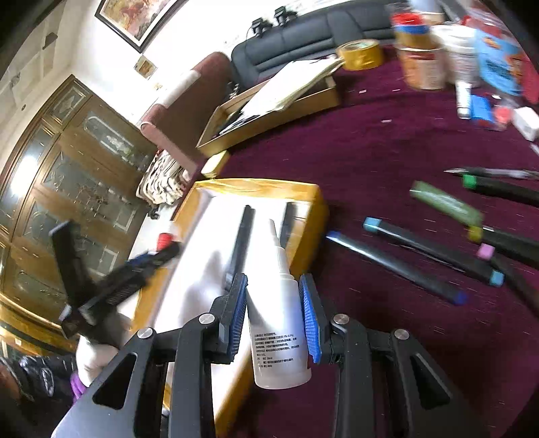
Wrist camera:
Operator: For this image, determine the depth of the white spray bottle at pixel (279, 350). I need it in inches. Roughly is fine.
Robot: 3
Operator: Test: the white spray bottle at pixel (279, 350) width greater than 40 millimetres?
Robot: No.
